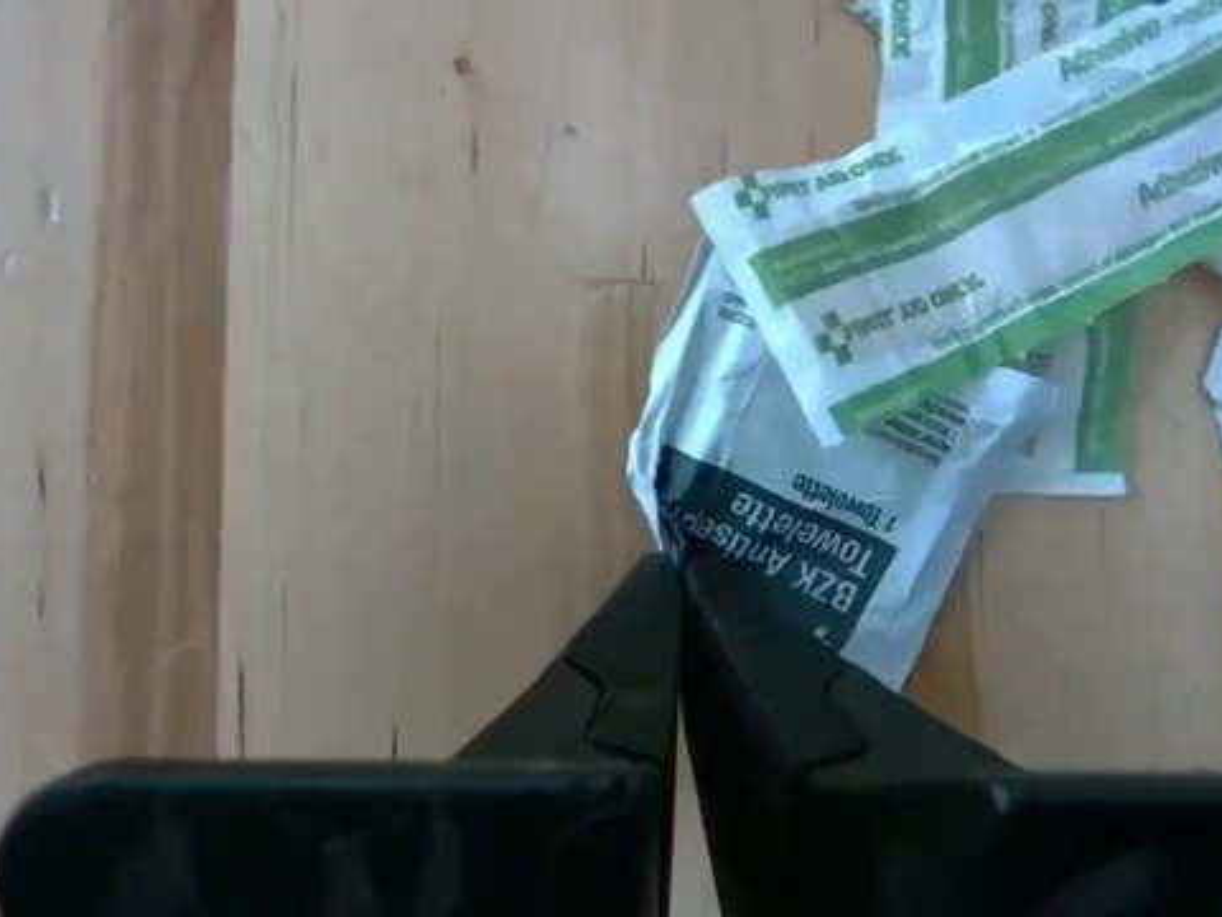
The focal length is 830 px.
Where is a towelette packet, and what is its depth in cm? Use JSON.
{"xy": [813, 520], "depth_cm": 9.4}
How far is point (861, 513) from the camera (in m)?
0.09
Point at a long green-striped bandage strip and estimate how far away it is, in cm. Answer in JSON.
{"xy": [1039, 207], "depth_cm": 9.1}
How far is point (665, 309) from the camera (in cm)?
9.3
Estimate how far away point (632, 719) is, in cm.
6.4
